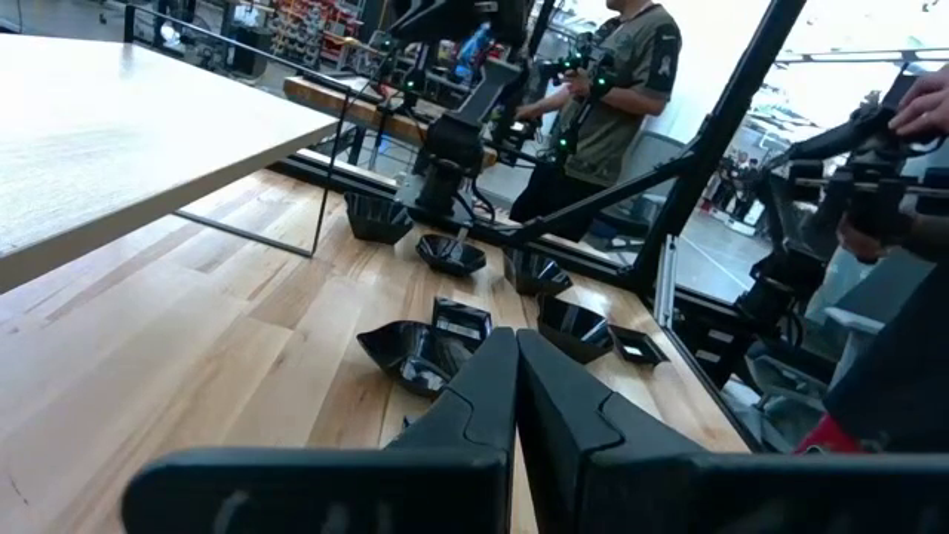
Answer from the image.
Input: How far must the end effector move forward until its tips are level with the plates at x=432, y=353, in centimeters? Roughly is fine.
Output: 25 cm.
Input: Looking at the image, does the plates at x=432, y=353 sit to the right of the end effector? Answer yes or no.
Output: No.
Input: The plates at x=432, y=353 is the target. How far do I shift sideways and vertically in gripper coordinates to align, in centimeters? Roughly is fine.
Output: Left 5 cm, down 14 cm.
